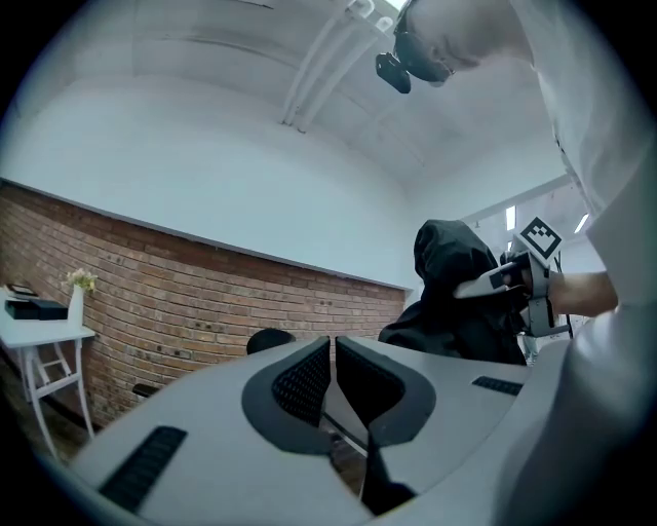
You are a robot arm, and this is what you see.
From where the camera stands, is the surface at x=330, y=328 or the clothing @ x=452, y=299 closer?
the clothing @ x=452, y=299
in the picture how much farther away the surface at x=397, y=216 is than the surface at x=272, y=275
Answer in centimetres.
88.2 cm
Looking from the camera, how much further away is the surface at x=296, y=294 than the surface at x=249, y=227 in centimetres?
17.8 cm
If you measured straight from the surface at x=397, y=216 to the clothing @ x=452, y=299 with a ruler, what would you get in centimetres?
193.1 cm
Find the depth of the surface at x=418, y=209. Answer in centimetres.
194.3 cm
If I'm looking through this camera, how far away is the surface at x=398, y=307 in centimetres?
160.0 cm
I want to know how far the surface at x=330, y=328 is from the surface at x=296, y=294. Answer in centimetres.
36.6 cm
